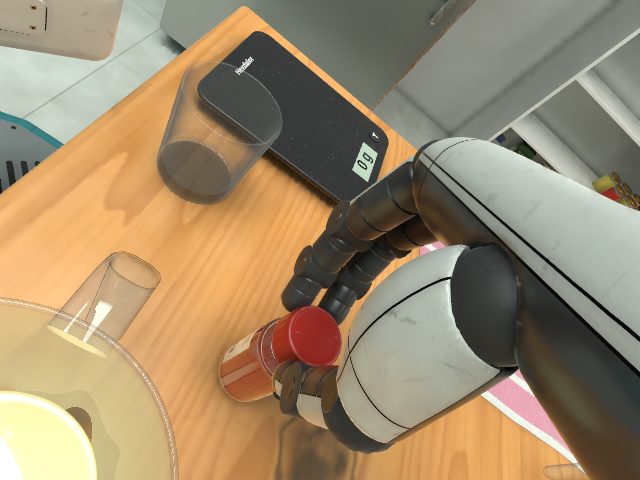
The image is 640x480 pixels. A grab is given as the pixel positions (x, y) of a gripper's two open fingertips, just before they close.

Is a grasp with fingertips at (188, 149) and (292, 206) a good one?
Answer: No

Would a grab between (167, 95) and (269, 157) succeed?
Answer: Yes

